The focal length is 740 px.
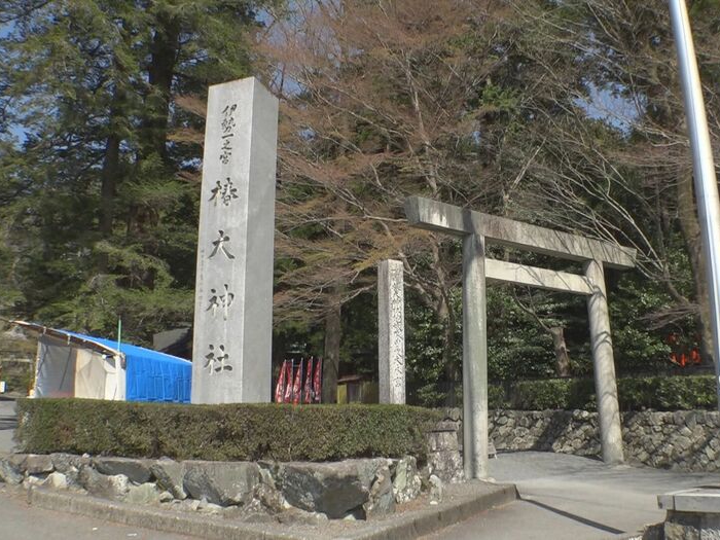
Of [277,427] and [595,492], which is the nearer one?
[277,427]

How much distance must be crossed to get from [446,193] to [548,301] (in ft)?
12.4

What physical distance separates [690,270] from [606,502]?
872 centimetres

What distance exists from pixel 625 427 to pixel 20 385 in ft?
171

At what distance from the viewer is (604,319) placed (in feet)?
45.1

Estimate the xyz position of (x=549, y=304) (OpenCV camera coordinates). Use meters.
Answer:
(4.72, 0.87, 18.23)

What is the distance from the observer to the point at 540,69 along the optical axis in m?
17.6

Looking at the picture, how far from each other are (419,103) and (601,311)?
6.69 metres

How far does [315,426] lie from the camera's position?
7380mm

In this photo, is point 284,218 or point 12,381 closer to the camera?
point 284,218

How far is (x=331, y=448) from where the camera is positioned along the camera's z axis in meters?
7.40

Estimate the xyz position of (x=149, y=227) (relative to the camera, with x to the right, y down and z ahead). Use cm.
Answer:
(-623, -125, 2256)

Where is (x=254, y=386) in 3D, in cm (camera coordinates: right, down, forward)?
(-124, 137, 890)

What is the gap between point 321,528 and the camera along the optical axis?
22.8ft

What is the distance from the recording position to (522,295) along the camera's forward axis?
62.3 ft

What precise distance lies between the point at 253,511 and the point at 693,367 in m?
10.2

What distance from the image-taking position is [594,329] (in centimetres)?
1373

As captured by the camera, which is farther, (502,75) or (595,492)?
(502,75)

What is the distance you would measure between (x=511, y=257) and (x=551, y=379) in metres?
3.49

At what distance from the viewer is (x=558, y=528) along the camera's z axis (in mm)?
7893

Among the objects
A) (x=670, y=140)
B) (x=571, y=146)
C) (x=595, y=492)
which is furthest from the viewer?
(x=571, y=146)

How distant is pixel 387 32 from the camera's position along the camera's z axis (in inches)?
660

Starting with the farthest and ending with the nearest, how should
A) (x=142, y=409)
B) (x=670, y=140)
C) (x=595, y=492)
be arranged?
(x=670, y=140), (x=595, y=492), (x=142, y=409)
